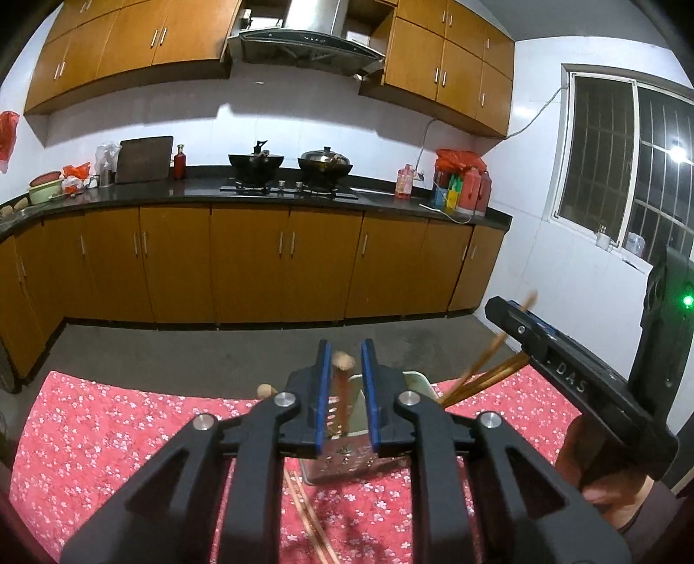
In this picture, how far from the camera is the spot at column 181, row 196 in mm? ~999 millimeters
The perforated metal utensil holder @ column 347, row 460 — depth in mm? ~236 millimeters
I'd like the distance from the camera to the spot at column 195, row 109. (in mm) ~1226 millimeters
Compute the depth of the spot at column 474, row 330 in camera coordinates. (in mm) ~1852 millimeters
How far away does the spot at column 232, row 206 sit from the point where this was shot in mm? ~1106 millimeters
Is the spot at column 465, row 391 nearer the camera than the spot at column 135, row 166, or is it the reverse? the spot at column 465, row 391
